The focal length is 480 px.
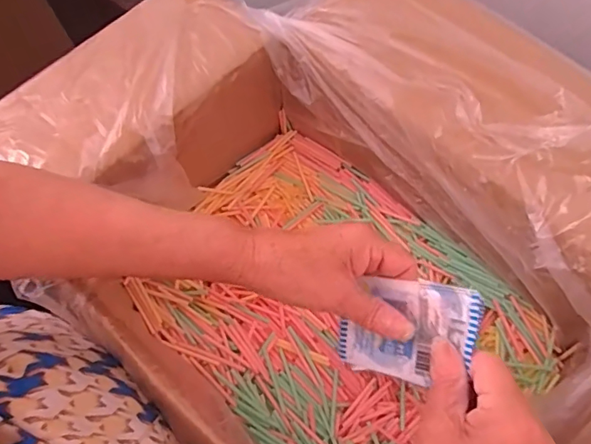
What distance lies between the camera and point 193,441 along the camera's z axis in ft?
1.033

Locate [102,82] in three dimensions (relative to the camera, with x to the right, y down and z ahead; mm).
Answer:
(-161, -116, 396)

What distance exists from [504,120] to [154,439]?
0.334 metres

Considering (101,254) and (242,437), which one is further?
(242,437)

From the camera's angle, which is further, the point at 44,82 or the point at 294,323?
the point at 294,323

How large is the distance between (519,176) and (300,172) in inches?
9.48

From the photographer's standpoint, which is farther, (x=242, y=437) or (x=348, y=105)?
(x=348, y=105)

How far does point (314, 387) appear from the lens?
1.445 feet

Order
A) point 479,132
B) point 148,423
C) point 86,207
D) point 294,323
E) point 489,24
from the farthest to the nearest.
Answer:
1. point 294,323
2. point 489,24
3. point 479,132
4. point 148,423
5. point 86,207

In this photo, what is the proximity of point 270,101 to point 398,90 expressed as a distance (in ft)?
0.555

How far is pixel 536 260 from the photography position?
36.5 centimetres

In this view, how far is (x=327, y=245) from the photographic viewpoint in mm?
316

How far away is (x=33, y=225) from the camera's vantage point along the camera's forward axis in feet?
0.910

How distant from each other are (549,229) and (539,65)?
5.06 inches

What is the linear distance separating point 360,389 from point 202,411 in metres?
0.168

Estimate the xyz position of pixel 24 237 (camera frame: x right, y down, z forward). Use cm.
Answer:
(-15.9, 0.9, 27.9)

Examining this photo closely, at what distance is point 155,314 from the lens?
451 millimetres

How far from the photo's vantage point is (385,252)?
0.326 meters

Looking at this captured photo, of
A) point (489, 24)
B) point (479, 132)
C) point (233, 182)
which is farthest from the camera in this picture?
point (233, 182)

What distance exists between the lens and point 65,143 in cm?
37.3

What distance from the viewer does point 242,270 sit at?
30.9cm

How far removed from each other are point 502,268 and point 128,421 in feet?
1.073

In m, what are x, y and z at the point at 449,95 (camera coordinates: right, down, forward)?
(0.119, -0.097, 0.366)
